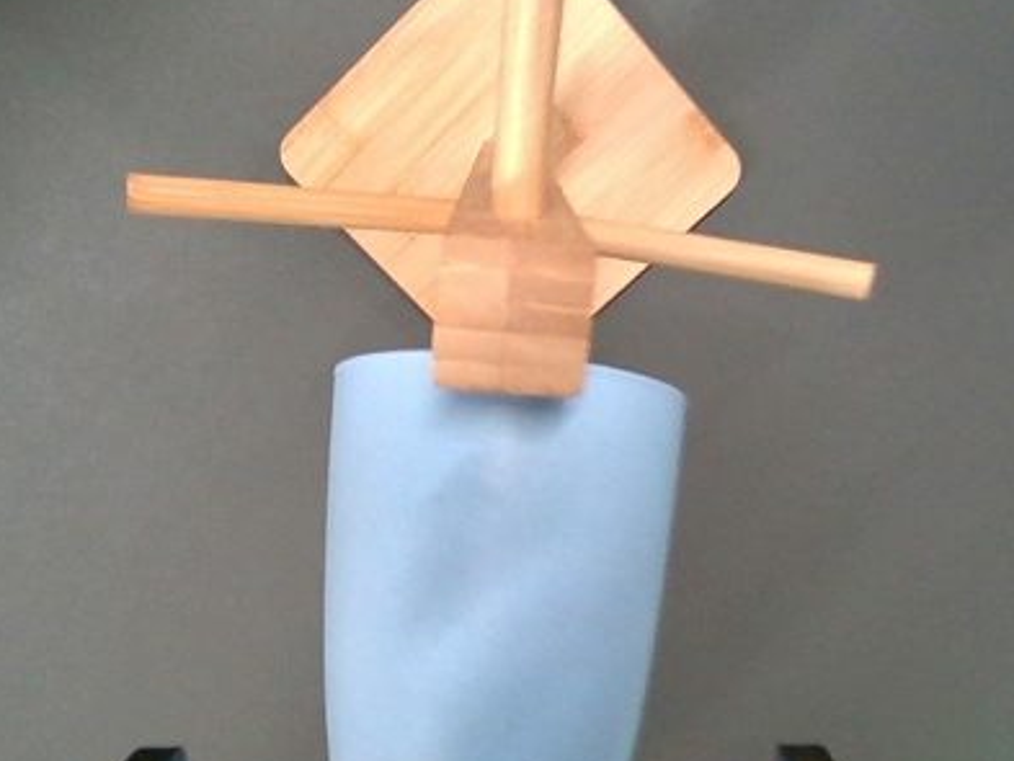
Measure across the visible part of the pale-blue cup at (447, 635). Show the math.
True size ≈ 6.6 cm
Opposite edges: (327, 625), (651, 653)
Size in pixels = √((651 - 327)² + (653 - 625)²) = 325 px
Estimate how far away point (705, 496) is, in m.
0.542
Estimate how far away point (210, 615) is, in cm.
55.9
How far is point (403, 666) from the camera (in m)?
0.189
